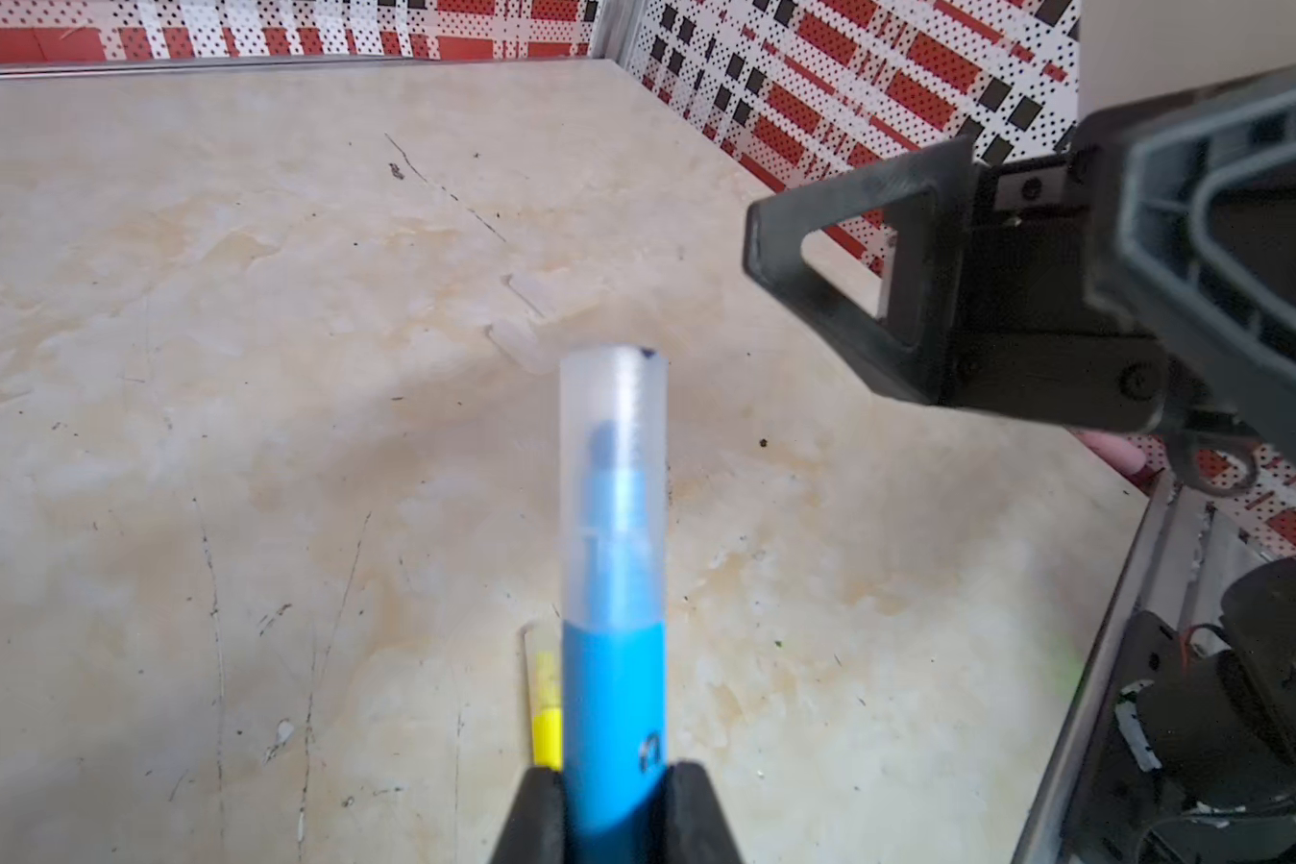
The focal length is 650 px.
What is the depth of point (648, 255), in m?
0.537
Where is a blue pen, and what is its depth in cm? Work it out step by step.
Location: (615, 380)
Edge pixels: (564, 682), (664, 682)
Span in the image = 664 - 564 = 100 px
Real span ≈ 1.3 cm
Distance from the camera = focal length * real span / span in the image = 650 * 1.3 / 100 = 8.4 cm
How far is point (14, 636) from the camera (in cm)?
23.6
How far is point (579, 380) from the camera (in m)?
0.083
